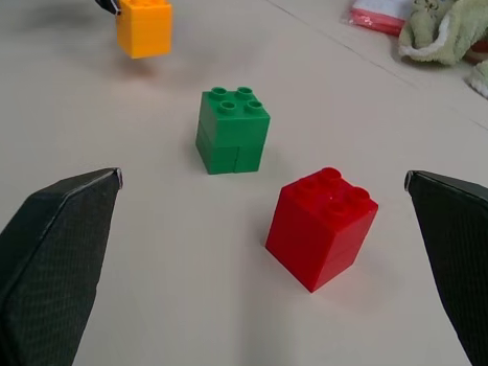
In a horizontally flipped copy of this photo, which side would the orange-yellow cube at (145, 18) be on compared with the red cube at (324, 214), right or left?
=> Right.
Which side of the orange-yellow cube at (145, 18) is the midpoint between the orange-yellow cube at (145, 18) and the red cube at (324, 214), right or left?
=> Right.
Would the red cube at (324, 214) need a longer hook than the orange-yellow cube at (145, 18) to pull it in to the camera?
=> No.
If a point cloud filter discards everything nearer than a cutoff distance, which of the orange-yellow cube at (145, 18) or the red cube at (324, 214) could survive while the other is cut?
=> The orange-yellow cube.
